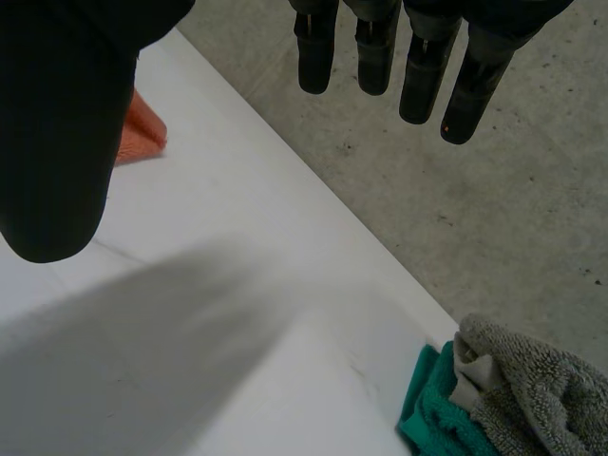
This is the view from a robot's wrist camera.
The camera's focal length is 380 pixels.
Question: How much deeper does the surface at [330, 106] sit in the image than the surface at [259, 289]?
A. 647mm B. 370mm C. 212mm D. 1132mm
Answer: B

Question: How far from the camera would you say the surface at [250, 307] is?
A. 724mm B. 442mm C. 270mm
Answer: C

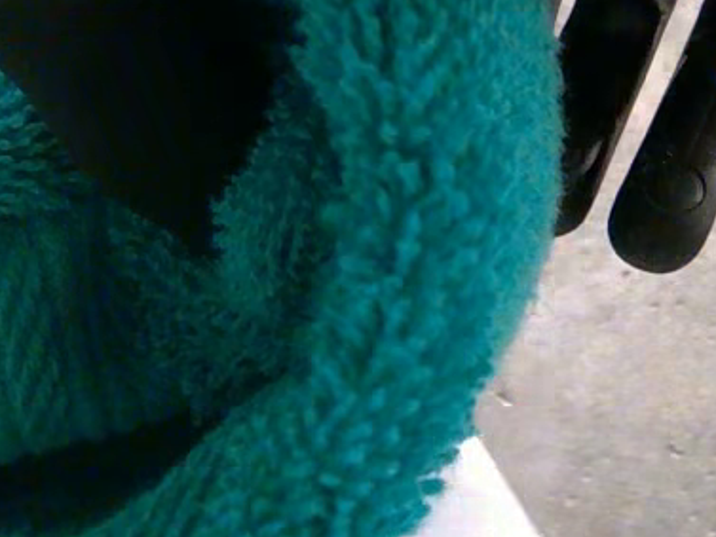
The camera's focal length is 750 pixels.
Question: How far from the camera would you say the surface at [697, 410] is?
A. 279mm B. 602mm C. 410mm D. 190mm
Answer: B

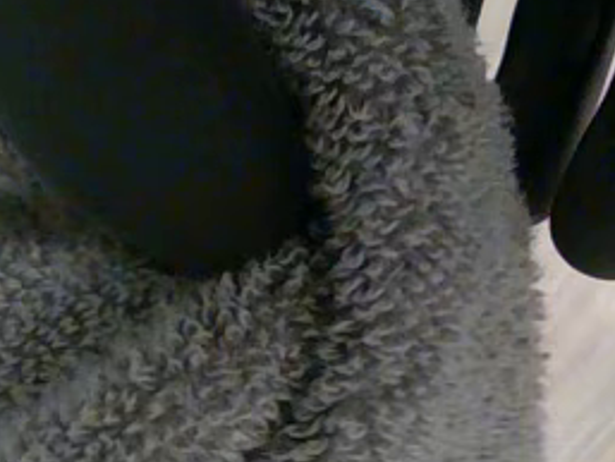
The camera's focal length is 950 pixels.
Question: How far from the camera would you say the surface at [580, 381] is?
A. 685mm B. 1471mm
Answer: A

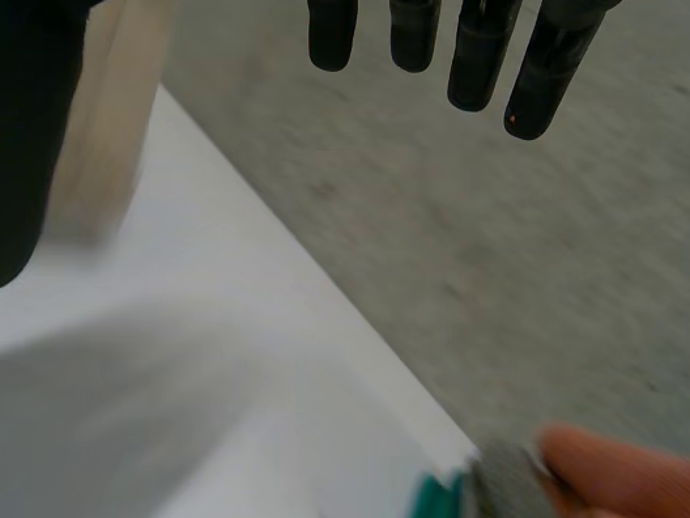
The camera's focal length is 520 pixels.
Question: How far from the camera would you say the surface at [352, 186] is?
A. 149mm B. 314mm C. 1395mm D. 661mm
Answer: D

